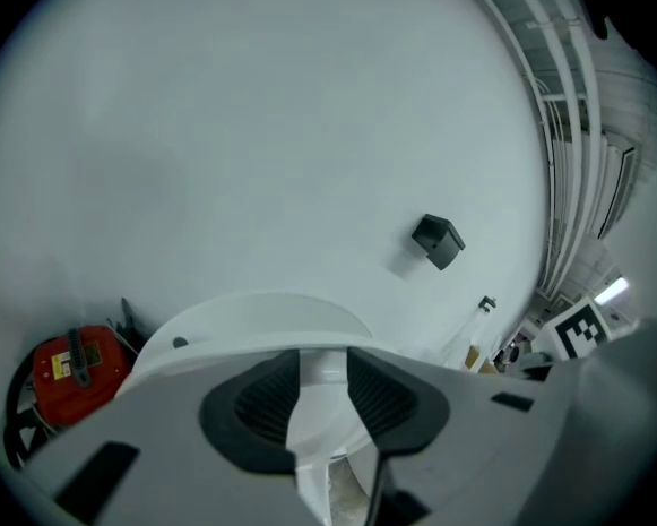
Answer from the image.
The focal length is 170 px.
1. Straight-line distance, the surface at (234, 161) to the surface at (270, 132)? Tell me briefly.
Somewhere around 4.0 in.
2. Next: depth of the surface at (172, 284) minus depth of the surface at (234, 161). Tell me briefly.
2.1 in behind.
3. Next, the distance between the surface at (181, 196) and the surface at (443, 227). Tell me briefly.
That's roughly 28.4 in.
